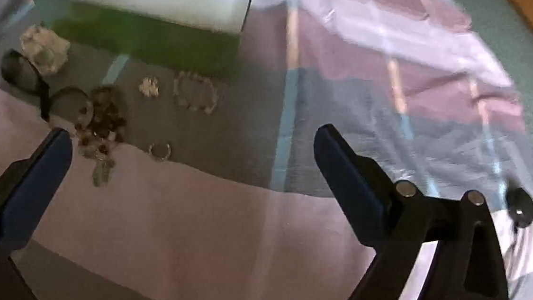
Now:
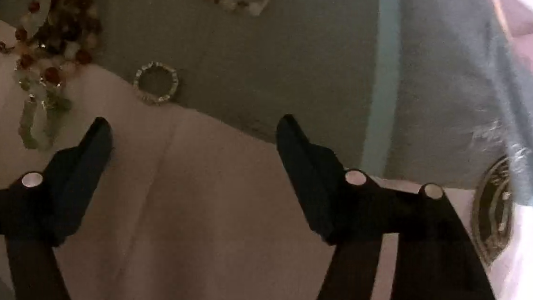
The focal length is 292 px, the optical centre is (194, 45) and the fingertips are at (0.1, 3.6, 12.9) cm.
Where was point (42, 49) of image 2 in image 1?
[95, 135]
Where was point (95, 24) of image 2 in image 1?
[122, 121]
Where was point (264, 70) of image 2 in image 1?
[214, 142]
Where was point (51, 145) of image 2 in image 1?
[107, 184]
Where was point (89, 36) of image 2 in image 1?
[120, 128]
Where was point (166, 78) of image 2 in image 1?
[164, 148]
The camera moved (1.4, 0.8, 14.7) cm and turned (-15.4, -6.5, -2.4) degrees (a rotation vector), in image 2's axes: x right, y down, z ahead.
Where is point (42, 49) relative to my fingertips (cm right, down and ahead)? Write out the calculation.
In image 1: (95, 135)
Lens distortion: noticeable, but triangulation still works here
Corrected for the turn = (95, 135) rotated by (15.4, 6.5, 2.4) degrees = (132, 49)
Parallax in x = 132 − 42 = 90 px
Pixels from centre = 132 − 194 = -62 px
Depth = (focal length × move right − pixels from centre × move ahead) ÷ parallax = (292 × 1.4 − (-62) × 14.7) ÷ 90 = (408.8 − (-911.4)) ÷ 90 = 1320.2 ÷ 90 = 14.7 cm
Right of the camera ≈ -8.5 cm
Down from the camera ≈ 0.2 cm
From the fingertips = (right, down, depth) − fingertips = (-8.5, 0.2, 14.7) − (0.1, 3.6, 12.9) = (-8.6, -3.4, 1.8) cm
Between the fingers? no
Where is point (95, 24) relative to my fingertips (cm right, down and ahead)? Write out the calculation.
In image 1: (122, 121)
Lens distortion: small
Corrected for the turn = (122, 121) rotated by (15.4, 6.5, 2.4) degrees = (157, 38)
Parallax in x = 157 − 95 = 62 px
Pixels from centre = 157 − 194 = -37 px
Depth = (focal length × move right − pixels from centre × move ahead) ÷ parallax = (292 × 1.4 − (-37) × 14.7) ÷ 62 = (408.8 − (-543.9)) ÷ 62 = 952.7 ÷ 62 = 15.4 cm
Right of the camera ≈ -5.4 cm
Down from the camera ≈ -1.2 cm
From the fingertips = (right, down, depth) − fingertips = (-5.4, -1.2, 15.4) − (0.1, 3.6, 12.9) = (-5.5, -4.8, 2.5) cm
Between the fingers? no
